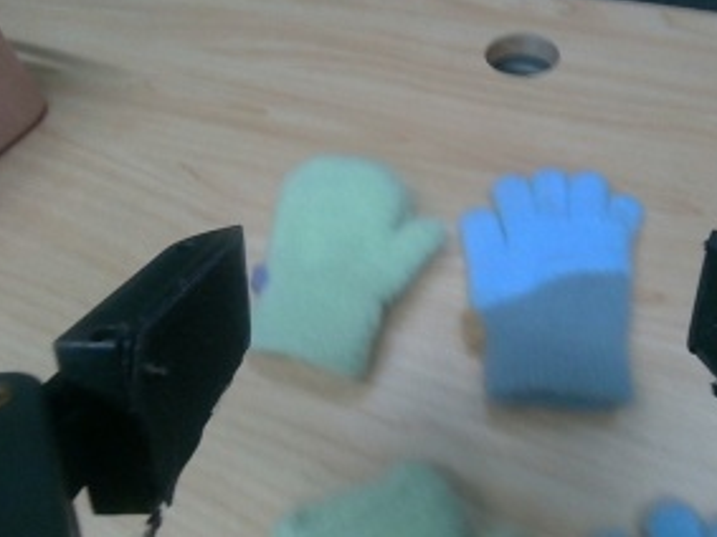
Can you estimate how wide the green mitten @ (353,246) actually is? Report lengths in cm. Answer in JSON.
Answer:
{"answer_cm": 6.9}
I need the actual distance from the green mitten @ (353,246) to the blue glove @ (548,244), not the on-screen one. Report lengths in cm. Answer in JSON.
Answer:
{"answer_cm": 9.2}
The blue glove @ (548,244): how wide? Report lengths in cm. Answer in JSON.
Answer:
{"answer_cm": 7.0}
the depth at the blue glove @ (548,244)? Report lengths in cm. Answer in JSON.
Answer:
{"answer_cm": 26.0}
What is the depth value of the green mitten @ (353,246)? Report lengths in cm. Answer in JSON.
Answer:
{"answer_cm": 25.7}
